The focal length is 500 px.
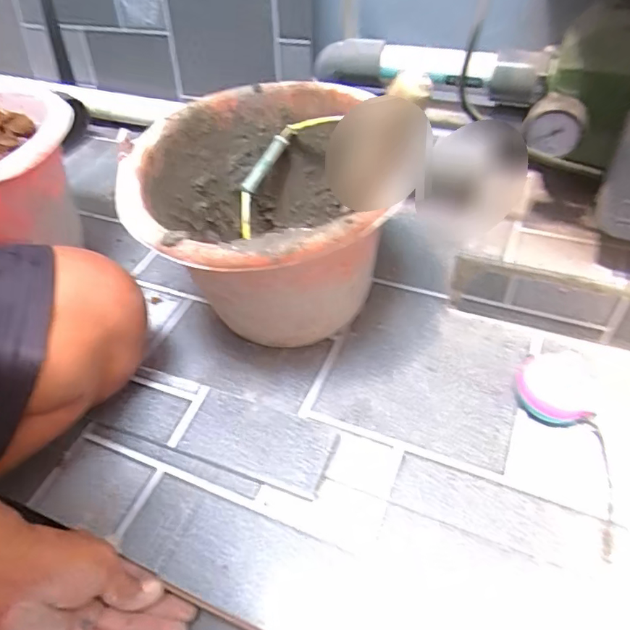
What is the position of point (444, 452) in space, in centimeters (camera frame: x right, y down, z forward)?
(12.1, 12.9, 46.8)

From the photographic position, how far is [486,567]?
40.5 cm

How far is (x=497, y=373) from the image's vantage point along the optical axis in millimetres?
520

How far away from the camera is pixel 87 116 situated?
938mm

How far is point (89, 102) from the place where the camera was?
91.3cm

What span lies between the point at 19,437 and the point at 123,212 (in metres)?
0.208

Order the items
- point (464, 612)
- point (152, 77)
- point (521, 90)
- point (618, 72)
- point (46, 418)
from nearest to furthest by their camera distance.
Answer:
point (464, 612)
point (46, 418)
point (618, 72)
point (521, 90)
point (152, 77)

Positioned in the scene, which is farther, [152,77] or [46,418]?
[152,77]

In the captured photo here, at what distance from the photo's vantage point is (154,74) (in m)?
0.959

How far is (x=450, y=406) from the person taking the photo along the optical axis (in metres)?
0.500

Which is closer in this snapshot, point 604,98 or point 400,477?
point 400,477

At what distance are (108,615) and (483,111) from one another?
0.629 meters

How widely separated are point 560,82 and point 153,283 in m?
0.514

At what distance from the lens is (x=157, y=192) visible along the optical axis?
0.502 m

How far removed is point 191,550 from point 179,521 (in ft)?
0.096

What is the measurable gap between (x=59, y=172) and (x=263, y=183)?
0.245 m

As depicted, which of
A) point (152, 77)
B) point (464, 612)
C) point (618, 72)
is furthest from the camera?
point (152, 77)

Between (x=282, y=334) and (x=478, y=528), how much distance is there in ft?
0.866

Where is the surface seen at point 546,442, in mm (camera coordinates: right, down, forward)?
(216, 119, 467)

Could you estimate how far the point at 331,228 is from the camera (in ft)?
1.303

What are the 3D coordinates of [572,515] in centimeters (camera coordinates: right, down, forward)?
(21.6, 16.8, 42.0)

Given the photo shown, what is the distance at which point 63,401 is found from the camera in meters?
0.431

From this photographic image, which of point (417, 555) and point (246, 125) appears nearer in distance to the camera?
point (417, 555)
